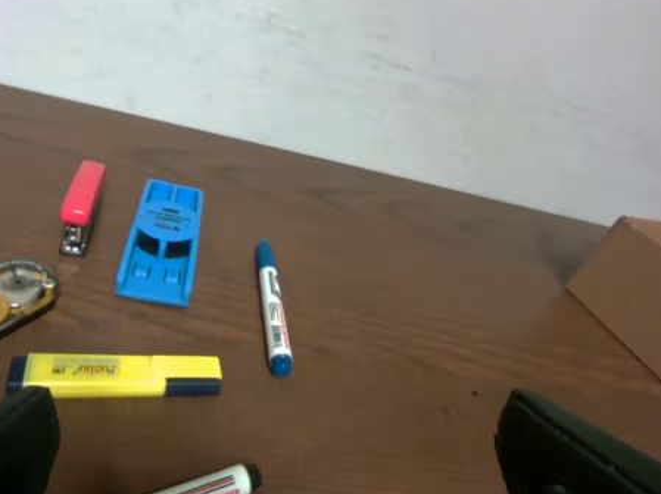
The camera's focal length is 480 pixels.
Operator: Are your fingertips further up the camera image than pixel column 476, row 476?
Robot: Yes.
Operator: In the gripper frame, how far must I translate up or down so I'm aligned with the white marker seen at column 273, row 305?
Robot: Down by 12.3 cm.
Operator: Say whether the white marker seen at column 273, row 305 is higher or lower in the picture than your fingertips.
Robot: Higher.
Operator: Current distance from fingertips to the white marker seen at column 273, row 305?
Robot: 25.8 cm.
